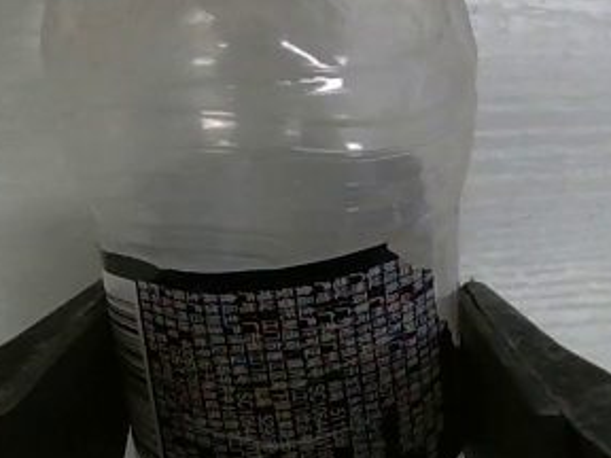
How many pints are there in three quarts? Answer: There are six pints in three quarts.
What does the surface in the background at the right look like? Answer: It is pale with faint streaks running across it.
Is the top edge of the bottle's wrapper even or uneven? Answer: Uneven
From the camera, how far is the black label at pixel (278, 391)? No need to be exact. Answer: 11cm
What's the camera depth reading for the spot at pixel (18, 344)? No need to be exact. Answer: 11cm
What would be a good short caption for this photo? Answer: Gripper around a plastic bottle
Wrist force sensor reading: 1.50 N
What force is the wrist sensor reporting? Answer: The wrist sensor is reporting a force of 1.50 N.
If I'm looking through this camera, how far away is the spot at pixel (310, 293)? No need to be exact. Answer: 11cm
